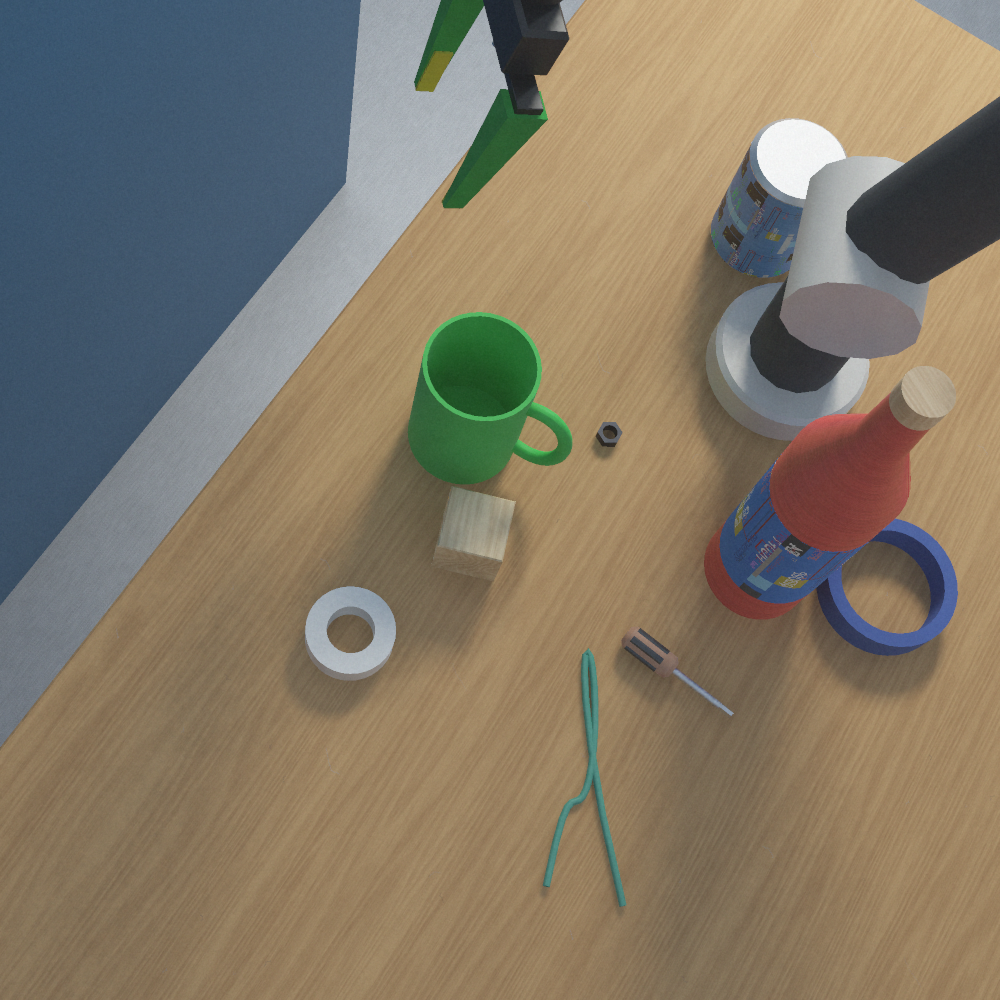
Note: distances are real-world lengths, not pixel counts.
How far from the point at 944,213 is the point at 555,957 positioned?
1.685ft

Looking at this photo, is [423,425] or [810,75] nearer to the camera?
[423,425]

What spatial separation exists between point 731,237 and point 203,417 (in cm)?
97.8

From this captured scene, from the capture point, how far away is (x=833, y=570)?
95.1 centimetres

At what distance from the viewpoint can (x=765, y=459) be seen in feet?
3.57

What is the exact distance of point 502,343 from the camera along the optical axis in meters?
1.00

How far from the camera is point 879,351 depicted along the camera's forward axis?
0.96 meters

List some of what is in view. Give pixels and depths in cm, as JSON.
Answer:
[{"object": "can", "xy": [771, 196], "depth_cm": 104.4}, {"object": "nut", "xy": [612, 428], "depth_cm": 107.3}]

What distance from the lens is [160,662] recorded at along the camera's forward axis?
972 mm

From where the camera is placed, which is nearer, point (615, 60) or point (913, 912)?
point (913, 912)

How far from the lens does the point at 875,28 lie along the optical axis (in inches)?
49.00

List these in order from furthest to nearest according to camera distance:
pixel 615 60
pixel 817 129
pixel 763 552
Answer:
pixel 615 60, pixel 817 129, pixel 763 552

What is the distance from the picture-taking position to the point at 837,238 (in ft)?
3.02

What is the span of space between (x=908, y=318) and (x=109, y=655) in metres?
0.55

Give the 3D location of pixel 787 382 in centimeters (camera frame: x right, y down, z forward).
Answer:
(20.6, -8.4, 106.0)

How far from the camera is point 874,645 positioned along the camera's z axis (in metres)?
1.03

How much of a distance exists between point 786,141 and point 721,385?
0.587 ft

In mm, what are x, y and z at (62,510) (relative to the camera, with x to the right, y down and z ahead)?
(-529, 13, 1792)
